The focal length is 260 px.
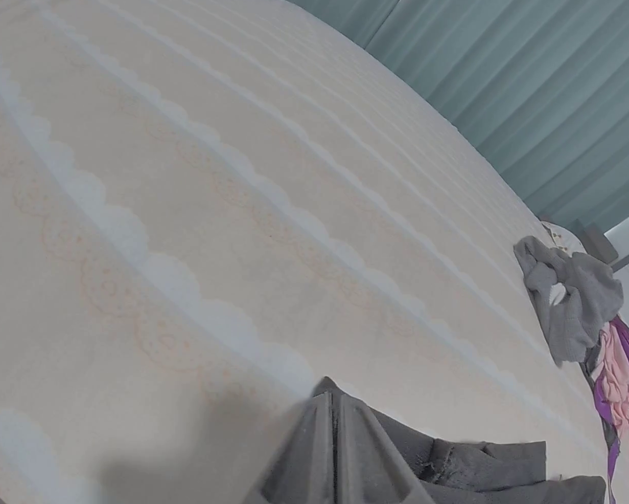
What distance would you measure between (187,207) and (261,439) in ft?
0.332

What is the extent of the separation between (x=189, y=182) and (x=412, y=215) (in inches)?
7.07

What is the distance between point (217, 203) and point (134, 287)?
2.24 inches

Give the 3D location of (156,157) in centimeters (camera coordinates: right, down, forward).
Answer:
(-8.2, -4.9, 12.3)

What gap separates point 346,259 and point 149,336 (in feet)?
0.345

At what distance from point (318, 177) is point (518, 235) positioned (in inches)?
20.65

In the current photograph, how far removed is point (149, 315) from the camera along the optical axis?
0.085 metres

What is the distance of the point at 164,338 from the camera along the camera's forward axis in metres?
0.083

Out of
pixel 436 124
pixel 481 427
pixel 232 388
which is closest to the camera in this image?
pixel 232 388

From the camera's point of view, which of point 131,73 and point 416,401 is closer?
point 416,401

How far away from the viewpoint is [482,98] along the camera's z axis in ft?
3.475

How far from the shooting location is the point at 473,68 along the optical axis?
100.2cm

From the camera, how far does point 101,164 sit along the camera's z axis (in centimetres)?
10.5

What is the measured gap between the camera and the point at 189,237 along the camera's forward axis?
110 millimetres

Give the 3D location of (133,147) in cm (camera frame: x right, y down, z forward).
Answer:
(-9.4, -5.5, 12.0)

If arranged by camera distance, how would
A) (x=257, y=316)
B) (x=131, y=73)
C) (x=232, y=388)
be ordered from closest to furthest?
(x=232, y=388), (x=257, y=316), (x=131, y=73)

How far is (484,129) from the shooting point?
44.69 inches

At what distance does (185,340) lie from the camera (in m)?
0.087

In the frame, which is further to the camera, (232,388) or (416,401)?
(416,401)

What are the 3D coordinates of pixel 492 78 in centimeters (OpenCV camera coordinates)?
(83.5, -85.4, 98.5)

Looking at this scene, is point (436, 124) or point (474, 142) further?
point (474, 142)

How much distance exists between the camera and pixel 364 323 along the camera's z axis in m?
0.131

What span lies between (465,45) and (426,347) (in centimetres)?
147.7
